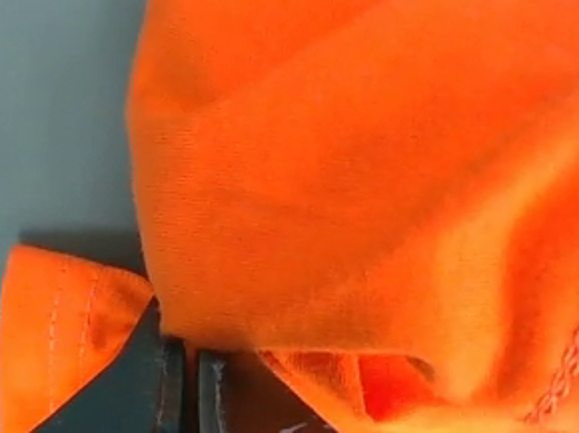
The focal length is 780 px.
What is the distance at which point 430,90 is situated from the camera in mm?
126

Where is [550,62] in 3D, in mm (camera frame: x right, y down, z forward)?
(40, -24, 128)

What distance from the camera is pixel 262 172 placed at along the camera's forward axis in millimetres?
121

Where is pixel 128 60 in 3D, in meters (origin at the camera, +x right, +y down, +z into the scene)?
(-0.030, -0.029, 0.145)

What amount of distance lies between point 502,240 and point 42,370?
88 millimetres

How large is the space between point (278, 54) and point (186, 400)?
6.0 centimetres

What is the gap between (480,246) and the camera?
0.12 m

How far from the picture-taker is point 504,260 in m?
0.12

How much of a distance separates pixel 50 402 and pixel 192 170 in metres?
0.06

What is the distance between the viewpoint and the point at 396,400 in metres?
0.14

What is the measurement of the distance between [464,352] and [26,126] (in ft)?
0.29

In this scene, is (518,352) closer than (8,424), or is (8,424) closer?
(518,352)

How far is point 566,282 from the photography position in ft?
0.41

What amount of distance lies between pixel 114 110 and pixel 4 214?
30 millimetres

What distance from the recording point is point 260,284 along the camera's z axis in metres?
0.12

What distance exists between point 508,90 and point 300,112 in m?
0.03

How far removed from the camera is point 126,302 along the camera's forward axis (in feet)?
0.49

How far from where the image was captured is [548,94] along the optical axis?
0.13 metres

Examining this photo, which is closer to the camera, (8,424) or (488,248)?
(488,248)

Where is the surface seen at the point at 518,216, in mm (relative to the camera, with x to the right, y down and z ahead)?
(34, 0, 124)

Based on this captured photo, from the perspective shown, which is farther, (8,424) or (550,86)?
(8,424)
